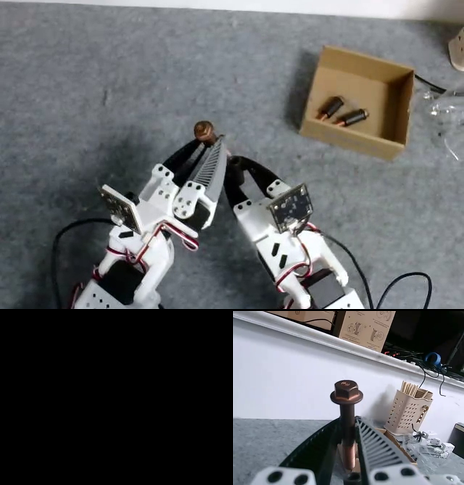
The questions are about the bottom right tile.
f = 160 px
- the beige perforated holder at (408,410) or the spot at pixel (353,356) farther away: beige perforated holder at (408,410)
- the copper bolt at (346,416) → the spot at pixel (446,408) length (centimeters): 112.7
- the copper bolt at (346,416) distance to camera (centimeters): 11.7
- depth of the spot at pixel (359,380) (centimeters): 60.4
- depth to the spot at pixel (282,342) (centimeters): 41.8
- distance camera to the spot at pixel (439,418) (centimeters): 104.3
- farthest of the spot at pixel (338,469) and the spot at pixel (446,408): spot at pixel (446,408)
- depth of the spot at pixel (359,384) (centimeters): 60.9
